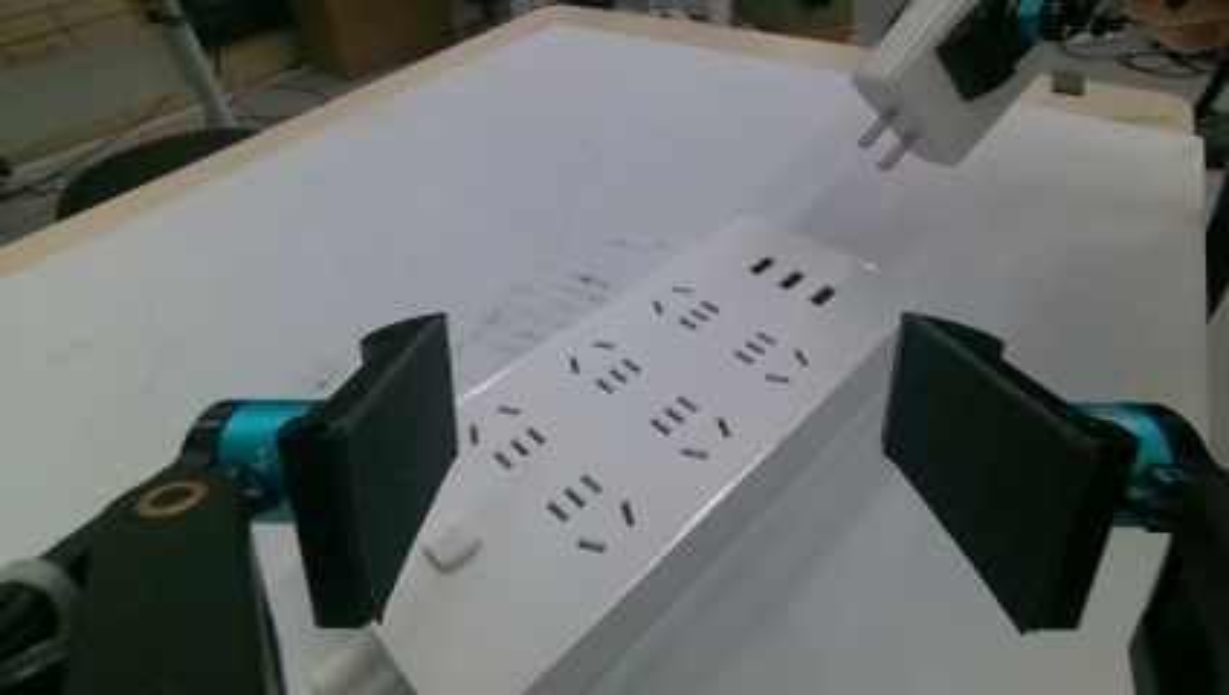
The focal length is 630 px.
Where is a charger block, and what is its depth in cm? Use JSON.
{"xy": [639, 435], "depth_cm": 19.4}
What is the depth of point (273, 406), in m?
0.079
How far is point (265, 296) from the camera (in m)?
0.302
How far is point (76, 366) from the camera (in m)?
0.271
